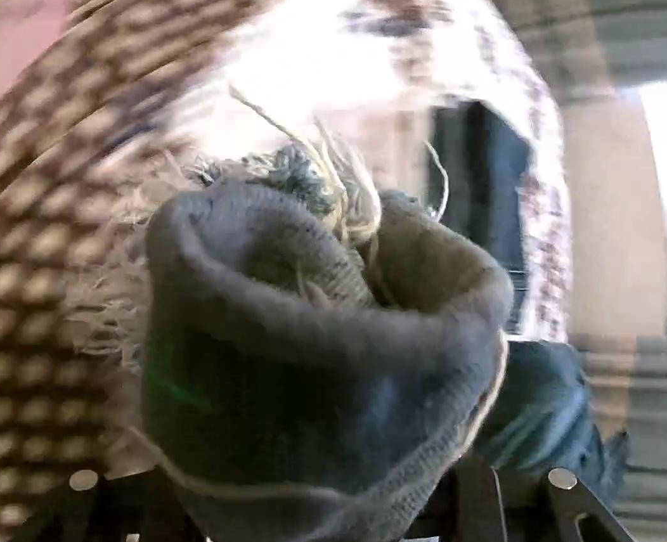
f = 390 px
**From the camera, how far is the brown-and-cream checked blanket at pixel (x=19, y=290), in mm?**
around 208 millimetres

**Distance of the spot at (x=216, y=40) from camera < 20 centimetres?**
no

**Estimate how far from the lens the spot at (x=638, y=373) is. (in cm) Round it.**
around 135 centimetres

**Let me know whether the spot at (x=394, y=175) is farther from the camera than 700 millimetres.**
no

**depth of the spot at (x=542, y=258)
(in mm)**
around 1209 millimetres

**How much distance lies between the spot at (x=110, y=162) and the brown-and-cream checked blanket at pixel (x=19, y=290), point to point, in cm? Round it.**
around 12 centimetres

